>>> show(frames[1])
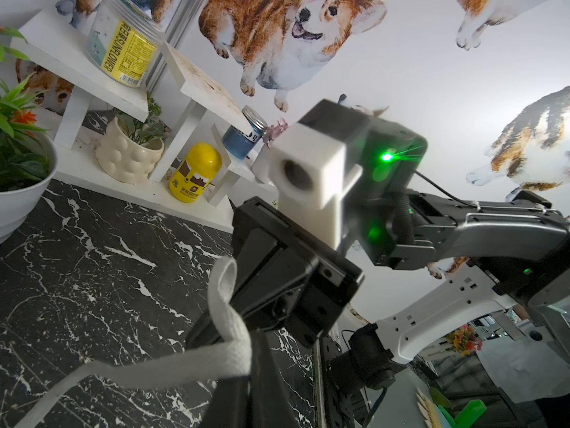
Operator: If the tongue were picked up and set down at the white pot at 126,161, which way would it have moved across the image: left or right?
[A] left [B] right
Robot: A
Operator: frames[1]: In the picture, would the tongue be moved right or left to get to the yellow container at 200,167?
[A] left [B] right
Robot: A
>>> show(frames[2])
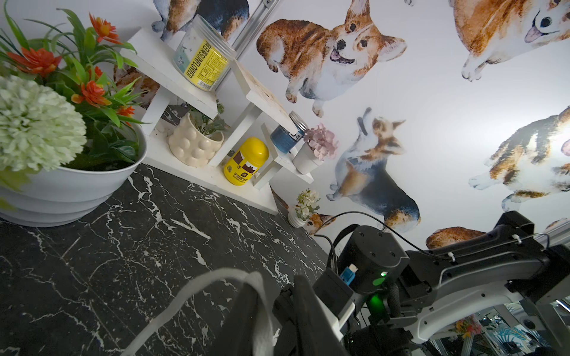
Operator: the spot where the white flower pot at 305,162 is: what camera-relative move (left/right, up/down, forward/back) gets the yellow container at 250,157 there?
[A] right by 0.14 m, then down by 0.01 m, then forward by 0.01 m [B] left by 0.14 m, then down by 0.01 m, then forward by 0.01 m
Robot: A
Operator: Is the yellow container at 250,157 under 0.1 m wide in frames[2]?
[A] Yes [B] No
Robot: A
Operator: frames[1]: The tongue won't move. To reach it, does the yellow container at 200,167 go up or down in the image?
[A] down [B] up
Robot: B
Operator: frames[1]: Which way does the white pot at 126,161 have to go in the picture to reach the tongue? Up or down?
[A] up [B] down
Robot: A
